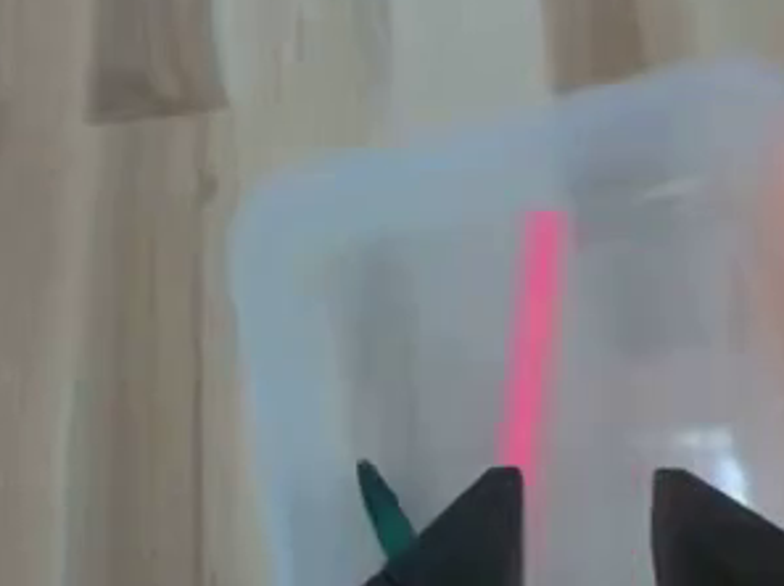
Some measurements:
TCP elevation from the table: 9.6 centimeters
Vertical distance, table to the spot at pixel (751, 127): 2.4 centimeters
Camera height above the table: 20.6 centimeters
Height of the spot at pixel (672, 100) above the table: 3.4 centimeters
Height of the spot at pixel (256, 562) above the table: 0.0 centimeters
